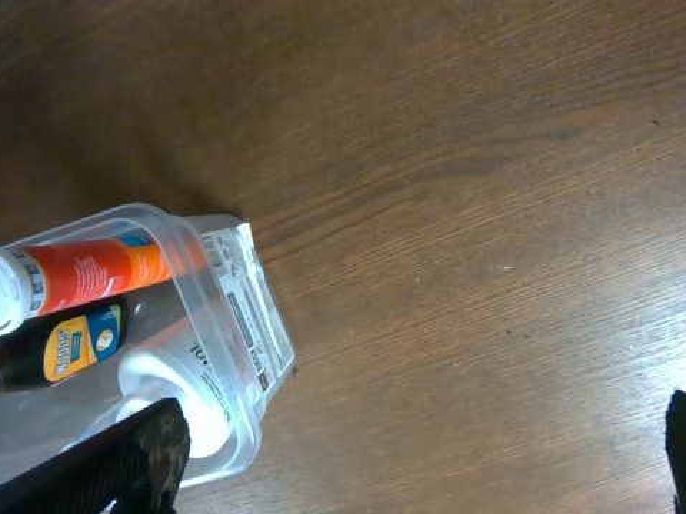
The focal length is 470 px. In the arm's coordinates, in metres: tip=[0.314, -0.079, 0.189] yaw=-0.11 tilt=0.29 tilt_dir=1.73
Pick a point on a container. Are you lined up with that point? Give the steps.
Container: at (20, 426)
Spot straight below the gripper: (435, 263)
Offset right in the picture ≈ -0.302 m
Offset up in the picture ≈ -0.127 m
Picture right, in the arm's axes = (cos(yaw), sin(yaw)) = (cos(-0.11), sin(-0.11)) = (0.994, -0.110)
Picture up, in the arm's axes = (-sin(yaw), cos(yaw)) = (0.110, 0.994)
Move = offset right * picture right + offset up * picture up = -0.302 * (0.994, -0.110) + (-0.127) * (0.110, 0.994) = (-0.314, -0.093) m
New position = tip + move = (0.314, -0.079) + (-0.314, -0.093) = (0.000, -0.172) m
Length of the move = sqrt((-0.314)^2 + (-0.093)^2) = 0.327 m
Lined up (within 0.02 m)? 0.327 >= 0.02, so no
